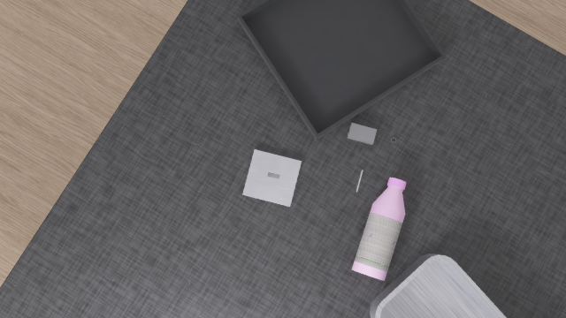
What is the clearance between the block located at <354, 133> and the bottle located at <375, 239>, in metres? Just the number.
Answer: 0.07
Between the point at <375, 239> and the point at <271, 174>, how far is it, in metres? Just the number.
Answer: 0.21
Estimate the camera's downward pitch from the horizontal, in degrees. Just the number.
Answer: 83
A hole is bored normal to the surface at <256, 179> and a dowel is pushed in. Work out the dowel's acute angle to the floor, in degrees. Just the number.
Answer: 90
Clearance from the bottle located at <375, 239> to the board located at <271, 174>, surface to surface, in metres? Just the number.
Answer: 0.13
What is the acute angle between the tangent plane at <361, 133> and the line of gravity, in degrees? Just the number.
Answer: 90
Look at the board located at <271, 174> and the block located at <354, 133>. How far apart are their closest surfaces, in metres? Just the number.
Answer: 0.09
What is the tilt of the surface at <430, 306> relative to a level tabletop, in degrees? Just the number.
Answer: 0
